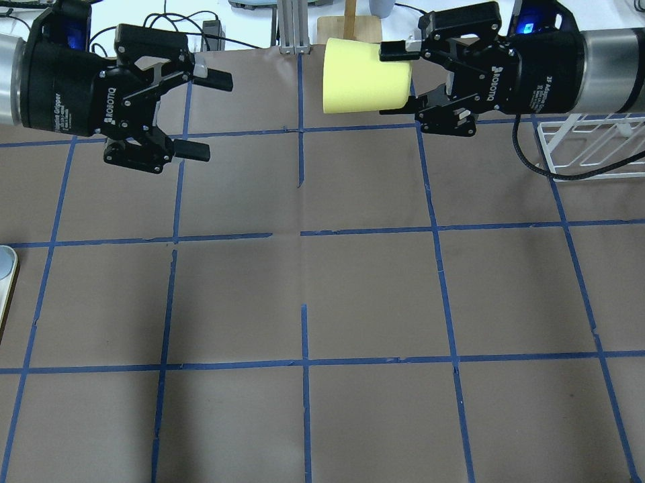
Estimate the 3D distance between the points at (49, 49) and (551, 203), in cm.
84.9
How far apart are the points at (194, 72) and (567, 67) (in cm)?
33.1
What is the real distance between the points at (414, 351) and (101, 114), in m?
0.599
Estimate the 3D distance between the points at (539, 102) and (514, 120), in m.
0.579
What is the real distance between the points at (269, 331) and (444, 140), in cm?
52.0
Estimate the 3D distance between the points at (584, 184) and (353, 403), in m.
0.608
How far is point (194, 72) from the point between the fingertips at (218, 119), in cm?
6.3
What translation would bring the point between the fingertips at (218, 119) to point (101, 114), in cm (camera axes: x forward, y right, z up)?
-4.1, -10.1, -0.6
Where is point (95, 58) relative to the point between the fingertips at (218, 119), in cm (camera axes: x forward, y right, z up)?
-7.1, -9.4, 3.4
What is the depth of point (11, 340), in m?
0.830
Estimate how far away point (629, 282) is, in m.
0.812
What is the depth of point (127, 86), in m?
0.412
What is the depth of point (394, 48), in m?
0.445
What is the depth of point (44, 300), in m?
0.861
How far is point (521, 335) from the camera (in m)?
0.783
